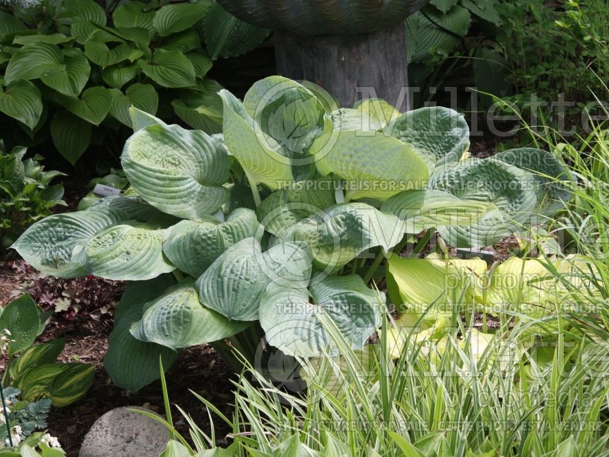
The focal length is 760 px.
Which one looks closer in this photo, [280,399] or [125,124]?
[280,399]

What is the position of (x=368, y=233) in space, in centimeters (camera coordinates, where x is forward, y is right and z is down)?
(206, 17, 1)

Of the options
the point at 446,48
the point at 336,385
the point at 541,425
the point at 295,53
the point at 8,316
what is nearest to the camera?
the point at 541,425

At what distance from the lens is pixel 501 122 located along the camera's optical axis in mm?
4164

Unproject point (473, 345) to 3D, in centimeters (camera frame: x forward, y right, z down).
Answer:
(208, 46, 32)

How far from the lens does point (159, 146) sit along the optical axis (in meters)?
2.25

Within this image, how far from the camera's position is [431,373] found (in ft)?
5.83

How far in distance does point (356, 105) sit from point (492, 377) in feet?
4.42

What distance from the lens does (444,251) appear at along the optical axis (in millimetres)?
2527

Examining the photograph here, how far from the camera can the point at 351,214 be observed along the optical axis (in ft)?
6.94

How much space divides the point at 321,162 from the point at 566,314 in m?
0.81

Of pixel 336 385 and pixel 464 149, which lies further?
pixel 464 149

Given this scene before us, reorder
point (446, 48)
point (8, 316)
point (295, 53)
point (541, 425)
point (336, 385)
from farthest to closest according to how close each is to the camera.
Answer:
point (446, 48), point (295, 53), point (8, 316), point (336, 385), point (541, 425)

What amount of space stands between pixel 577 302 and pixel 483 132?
2336mm

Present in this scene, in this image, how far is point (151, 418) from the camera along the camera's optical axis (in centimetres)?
213

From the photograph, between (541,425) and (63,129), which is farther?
(63,129)

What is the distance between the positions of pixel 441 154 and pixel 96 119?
1.85 m

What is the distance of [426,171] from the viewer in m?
2.25

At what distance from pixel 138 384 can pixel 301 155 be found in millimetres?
834

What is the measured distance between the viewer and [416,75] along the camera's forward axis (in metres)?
4.21

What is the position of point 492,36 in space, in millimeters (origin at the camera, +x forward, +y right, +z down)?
(4238, 1041, -1064)

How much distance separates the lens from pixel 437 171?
98.3 inches

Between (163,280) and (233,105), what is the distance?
1.99ft
